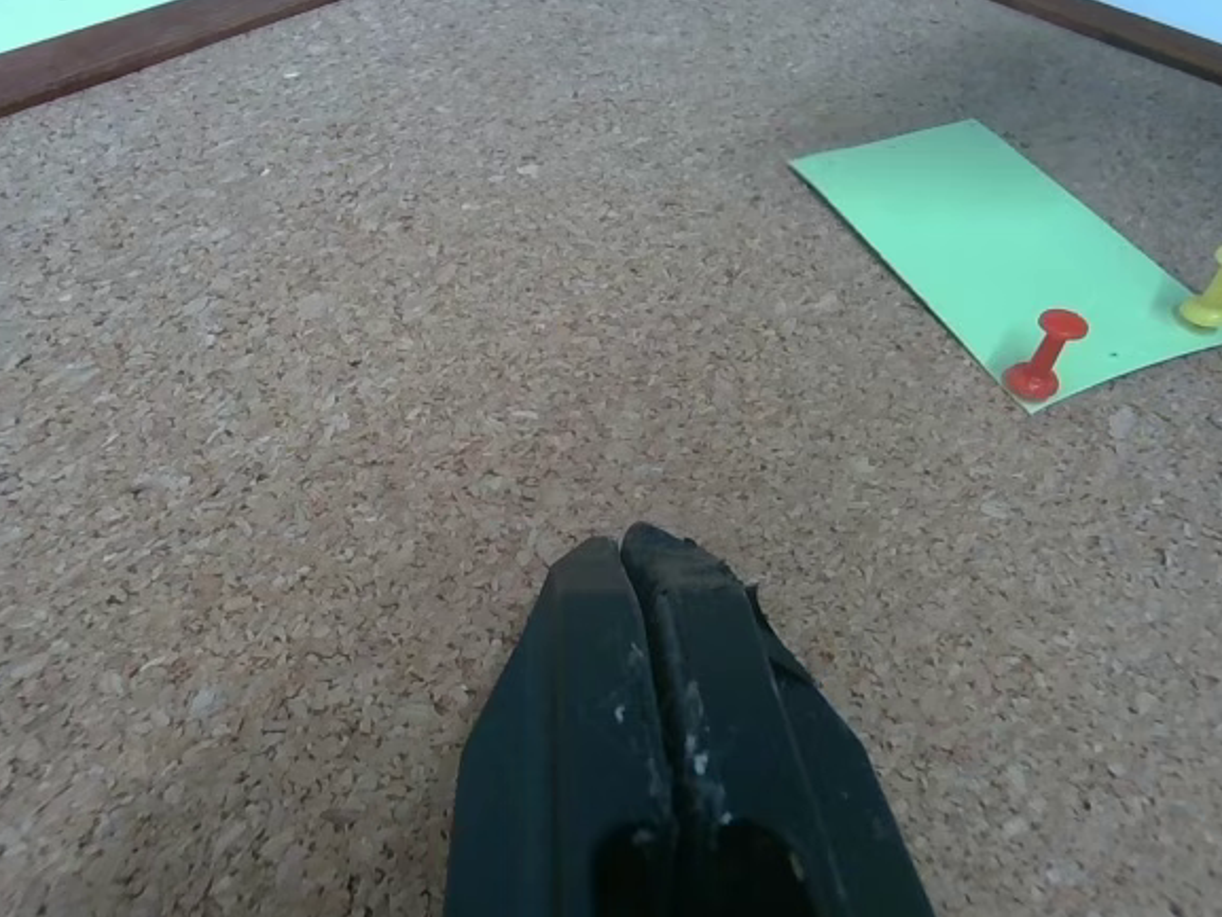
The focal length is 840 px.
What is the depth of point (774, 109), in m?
0.18
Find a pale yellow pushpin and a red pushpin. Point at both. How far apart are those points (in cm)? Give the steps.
Pale yellow pushpin: pixel (1214, 291), depth ≈ 14.1 cm
Red pushpin: pixel (1043, 354), depth ≈ 12.8 cm
Gap across the image ≈ 4.0 cm
Depth gap = 14.1 − 12.8 = 1.3 cm
Total distance = √(gap across the image² + depth gap²) = √(4.0² + 1.3²) = 4.2 cm
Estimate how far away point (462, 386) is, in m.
0.12
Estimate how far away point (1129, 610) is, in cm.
10.9
